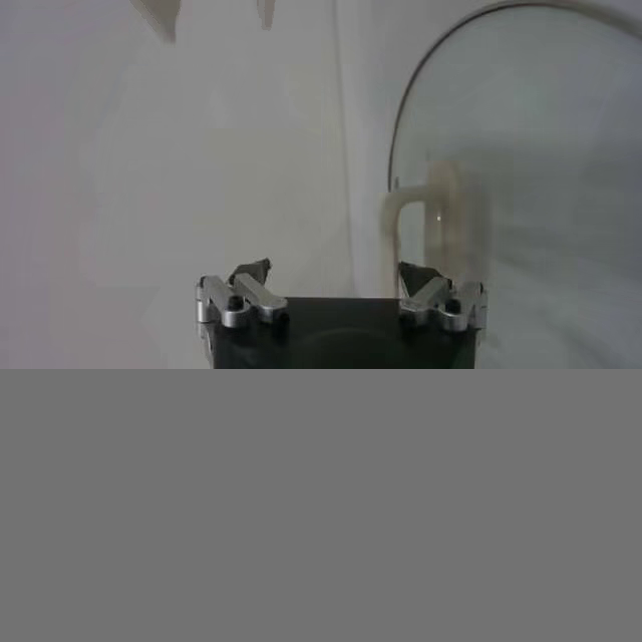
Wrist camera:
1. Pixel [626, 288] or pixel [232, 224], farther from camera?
Pixel [232, 224].
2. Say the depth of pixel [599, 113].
I'd estimate 5.5 in.
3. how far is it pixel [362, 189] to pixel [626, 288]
13.5 in
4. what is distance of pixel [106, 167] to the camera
Estimated at 18.5 in.
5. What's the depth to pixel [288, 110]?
Approximately 19.9 in.
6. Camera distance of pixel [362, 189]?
It's 18.6 in away.
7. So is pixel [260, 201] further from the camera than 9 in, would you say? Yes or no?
yes
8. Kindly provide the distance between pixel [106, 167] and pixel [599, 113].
It comes to 21.3 in.
